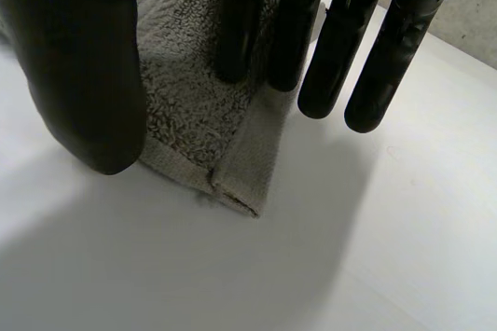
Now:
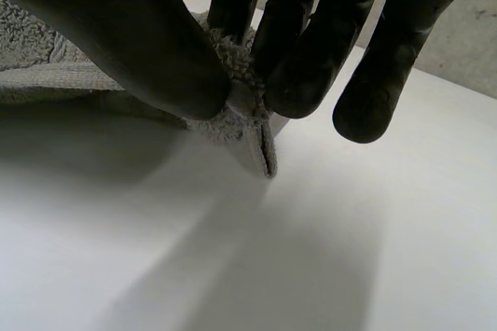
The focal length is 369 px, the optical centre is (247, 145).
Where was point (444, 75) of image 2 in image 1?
[465, 47]
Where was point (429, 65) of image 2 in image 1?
[451, 35]
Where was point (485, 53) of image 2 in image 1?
out of view
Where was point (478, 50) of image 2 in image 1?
out of view
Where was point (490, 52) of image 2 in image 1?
out of view
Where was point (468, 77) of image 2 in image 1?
[490, 53]
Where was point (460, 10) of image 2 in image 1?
out of view
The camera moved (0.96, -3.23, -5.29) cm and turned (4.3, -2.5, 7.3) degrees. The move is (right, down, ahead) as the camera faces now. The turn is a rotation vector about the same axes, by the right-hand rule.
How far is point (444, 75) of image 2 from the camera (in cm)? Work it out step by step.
In image 1: (465, 47)
Lens distortion: small
Corrected for the turn = (465, 47) rotated by (-4.3, 2.5, -7.3) degrees = (470, 46)
Disparity in y = 46 − 75 = -29 px
Pixels from centre = 46 − 145 = -99 px
Depth = (focal length × move down − pixels from centre × move ahead) ÷ disparity = (369 × (-3.23) − (-99) × (-5.29)) ÷ (-29) = (-1191.87 − 523.71) ÷ (-29) = -1715.58 ÷ (-29) = 59.2 cm
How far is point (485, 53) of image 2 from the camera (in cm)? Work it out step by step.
In image 1: out of view, so can't triangulate
Depth ≈ 55.5 cm
